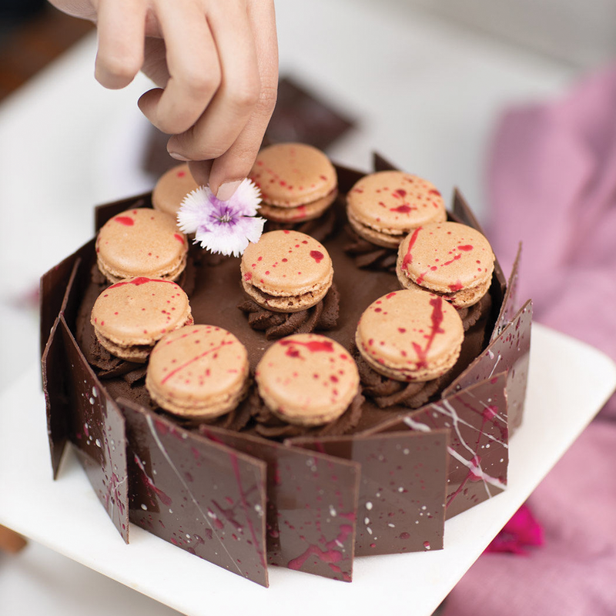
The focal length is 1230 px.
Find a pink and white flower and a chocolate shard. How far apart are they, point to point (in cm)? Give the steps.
Pink and white flower: at (222, 219), depth ~ 55.2 cm
Chocolate shard: at (97, 434), depth ~ 52.0 cm
Difference in the image plane ~ 10.6 cm
Depth difference = 55.2 - 52.0 = 3.2 cm
Distance = sqrt(difference in the image plane**2 + depth difference**2) = sqrt(10.6**2 + 3.2**2) = 11.1 cm
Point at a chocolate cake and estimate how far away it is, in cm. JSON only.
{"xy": [264, 460], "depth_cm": 47.9}
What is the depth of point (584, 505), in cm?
63.7
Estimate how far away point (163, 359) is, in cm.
49.3
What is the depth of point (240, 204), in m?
0.56
